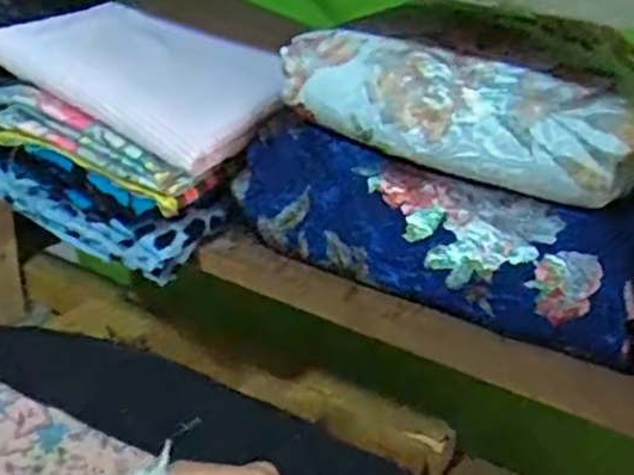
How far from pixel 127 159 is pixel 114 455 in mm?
255

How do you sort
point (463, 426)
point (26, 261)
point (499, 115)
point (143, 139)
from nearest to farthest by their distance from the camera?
point (499, 115) < point (143, 139) < point (463, 426) < point (26, 261)

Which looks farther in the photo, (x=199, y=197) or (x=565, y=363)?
(x=199, y=197)

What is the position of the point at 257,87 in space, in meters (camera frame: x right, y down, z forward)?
(-0.044, -0.111, 0.559)

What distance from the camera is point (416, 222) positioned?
1.577ft

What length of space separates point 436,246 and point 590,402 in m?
0.132

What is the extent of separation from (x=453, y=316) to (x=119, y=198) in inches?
9.59

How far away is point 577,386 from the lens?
17.48 inches

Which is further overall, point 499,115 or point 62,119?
point 62,119

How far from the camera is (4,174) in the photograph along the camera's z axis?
581 mm

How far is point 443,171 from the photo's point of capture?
1.578 feet

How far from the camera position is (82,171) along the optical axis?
541 mm

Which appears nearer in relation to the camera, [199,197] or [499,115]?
[499,115]

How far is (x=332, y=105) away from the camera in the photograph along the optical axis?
0.490 meters

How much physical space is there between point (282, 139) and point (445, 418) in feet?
1.089

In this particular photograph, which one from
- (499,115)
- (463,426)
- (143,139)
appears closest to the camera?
(499,115)

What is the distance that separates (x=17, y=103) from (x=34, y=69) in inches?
1.14

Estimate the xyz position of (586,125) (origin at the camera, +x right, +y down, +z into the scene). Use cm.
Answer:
(15.4, -6.4, 42.3)

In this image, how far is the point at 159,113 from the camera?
1.805 ft

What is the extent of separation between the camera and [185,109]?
1.812 ft

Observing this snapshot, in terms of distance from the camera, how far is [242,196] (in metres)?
0.535

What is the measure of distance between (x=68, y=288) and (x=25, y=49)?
0.376 metres

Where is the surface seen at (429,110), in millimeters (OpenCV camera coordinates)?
(70, -79, 463)
